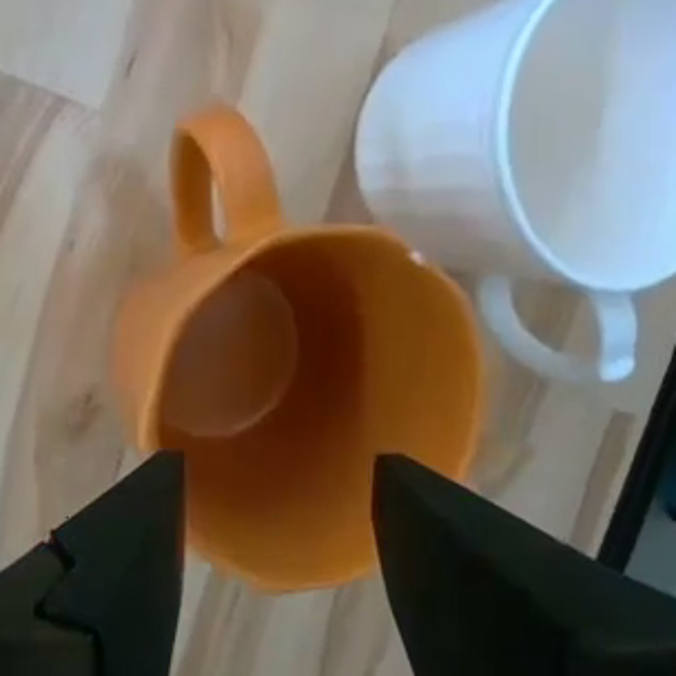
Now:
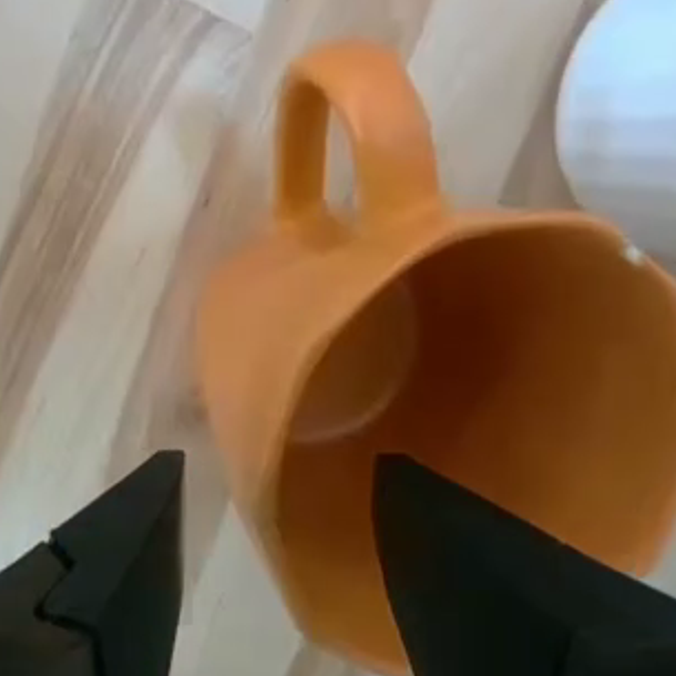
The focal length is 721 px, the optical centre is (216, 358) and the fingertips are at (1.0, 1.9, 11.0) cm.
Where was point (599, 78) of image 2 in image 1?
[392, 128]
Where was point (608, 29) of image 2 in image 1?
[392, 90]
